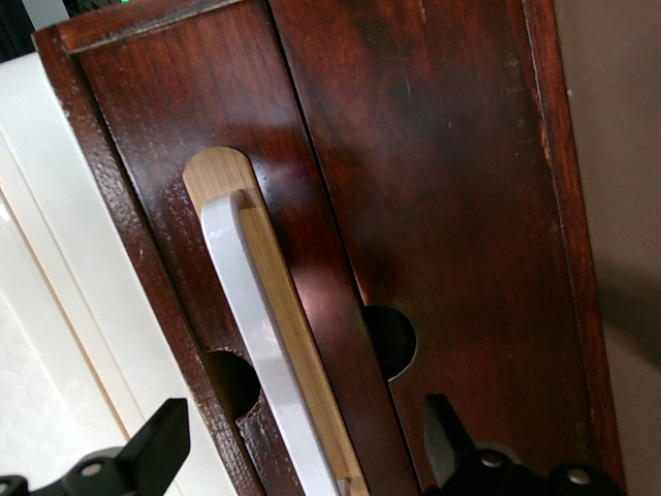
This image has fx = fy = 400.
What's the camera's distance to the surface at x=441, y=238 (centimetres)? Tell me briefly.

The surface at x=441, y=238 sits about 18.4 centimetres away.

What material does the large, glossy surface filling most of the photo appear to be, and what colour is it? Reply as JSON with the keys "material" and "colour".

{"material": "wood", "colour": "dark reddish-brown"}

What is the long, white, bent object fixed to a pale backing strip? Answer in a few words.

A bar handle

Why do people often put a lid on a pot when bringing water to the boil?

A lid traps heat and steam, so the water boils faster.

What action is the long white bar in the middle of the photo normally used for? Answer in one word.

Pulling

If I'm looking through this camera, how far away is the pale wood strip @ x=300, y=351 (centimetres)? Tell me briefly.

That's 18.4 centimetres.

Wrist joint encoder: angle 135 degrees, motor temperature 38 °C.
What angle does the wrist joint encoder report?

The wrist joint encoder reports an angle of 135 degrees.

